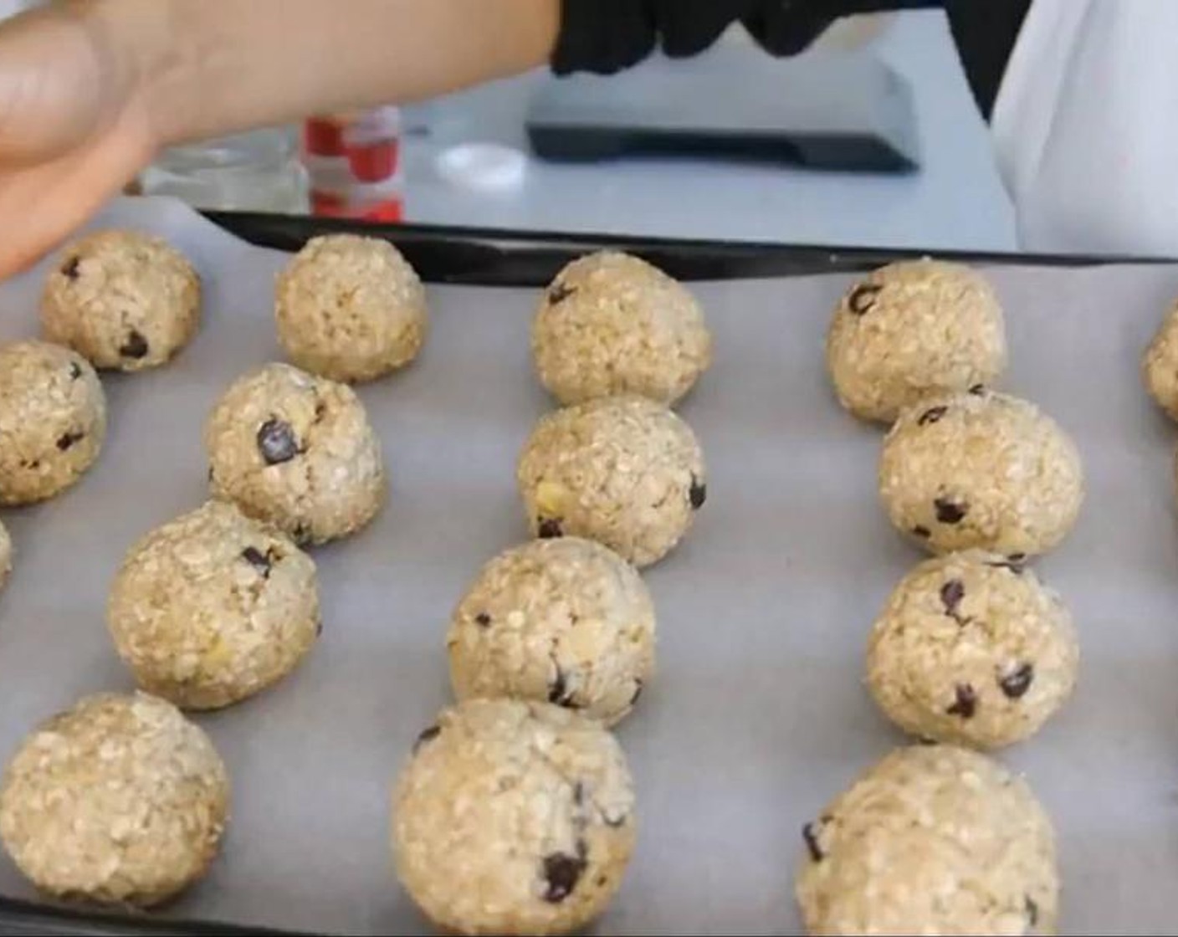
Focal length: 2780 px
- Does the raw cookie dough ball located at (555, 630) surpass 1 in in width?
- Yes.
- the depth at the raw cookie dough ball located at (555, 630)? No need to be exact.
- It's 24 in away.
